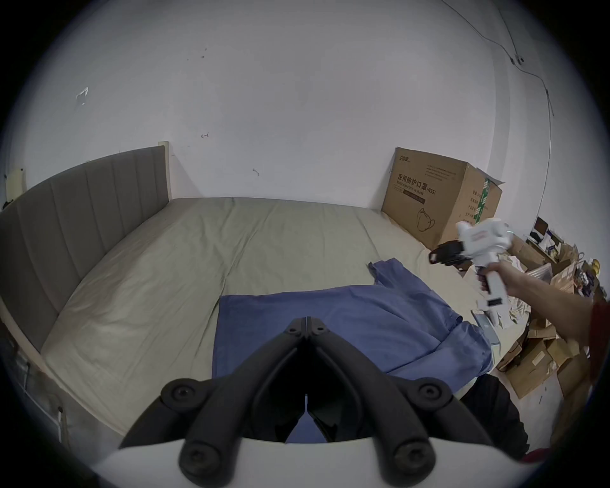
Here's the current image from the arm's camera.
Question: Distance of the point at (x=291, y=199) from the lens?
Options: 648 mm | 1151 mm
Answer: 1151 mm

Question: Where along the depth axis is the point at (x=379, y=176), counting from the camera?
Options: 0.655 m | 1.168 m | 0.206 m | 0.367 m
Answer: 1.168 m

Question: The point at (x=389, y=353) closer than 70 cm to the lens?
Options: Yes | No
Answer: Yes

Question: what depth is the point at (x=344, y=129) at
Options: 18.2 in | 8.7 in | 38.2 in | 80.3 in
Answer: 38.2 in

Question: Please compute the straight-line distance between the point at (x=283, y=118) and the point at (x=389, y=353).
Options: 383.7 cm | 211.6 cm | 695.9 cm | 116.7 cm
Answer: 116.7 cm

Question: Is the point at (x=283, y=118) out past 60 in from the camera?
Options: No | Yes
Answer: No

